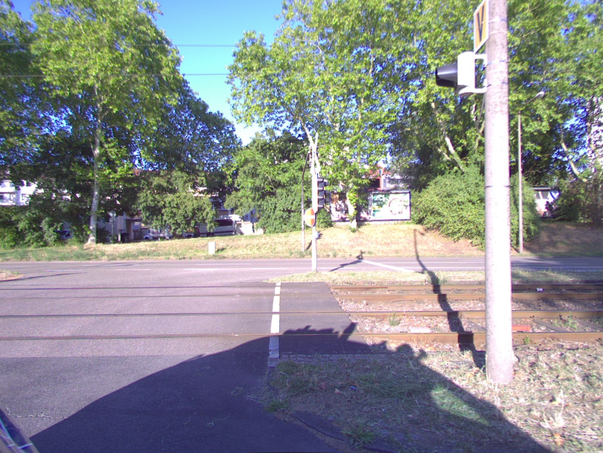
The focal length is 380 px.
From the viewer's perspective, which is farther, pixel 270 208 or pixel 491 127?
pixel 270 208

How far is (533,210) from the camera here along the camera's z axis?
28118mm

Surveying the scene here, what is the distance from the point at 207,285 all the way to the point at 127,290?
2050 mm

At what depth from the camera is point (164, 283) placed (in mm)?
11035

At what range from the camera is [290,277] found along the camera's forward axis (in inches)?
466

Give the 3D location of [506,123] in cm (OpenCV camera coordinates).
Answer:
(185, -90, 344)

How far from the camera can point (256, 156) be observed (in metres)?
32.6

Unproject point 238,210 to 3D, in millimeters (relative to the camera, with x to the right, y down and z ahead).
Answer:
(-7034, -1794, 41783)

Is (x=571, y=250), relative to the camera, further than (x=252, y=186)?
No

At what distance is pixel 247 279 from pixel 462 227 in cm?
2086

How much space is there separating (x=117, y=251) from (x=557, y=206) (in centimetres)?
3919

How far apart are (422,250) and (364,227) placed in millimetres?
7395

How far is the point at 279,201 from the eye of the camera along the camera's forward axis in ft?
113

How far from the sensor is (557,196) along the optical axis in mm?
35857

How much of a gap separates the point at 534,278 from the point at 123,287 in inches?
471

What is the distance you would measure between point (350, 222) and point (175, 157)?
1755 centimetres

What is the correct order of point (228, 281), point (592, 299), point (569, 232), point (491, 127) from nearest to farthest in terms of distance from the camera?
1. point (491, 127)
2. point (592, 299)
3. point (228, 281)
4. point (569, 232)

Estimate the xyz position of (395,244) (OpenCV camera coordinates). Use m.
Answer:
(7.10, 1.29, 28.71)

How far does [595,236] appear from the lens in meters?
29.8

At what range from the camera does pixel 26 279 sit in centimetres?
1271

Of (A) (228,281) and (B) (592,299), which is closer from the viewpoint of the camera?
(B) (592,299)

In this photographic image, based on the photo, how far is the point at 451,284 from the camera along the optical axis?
1107 centimetres

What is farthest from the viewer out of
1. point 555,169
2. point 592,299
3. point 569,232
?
point 555,169
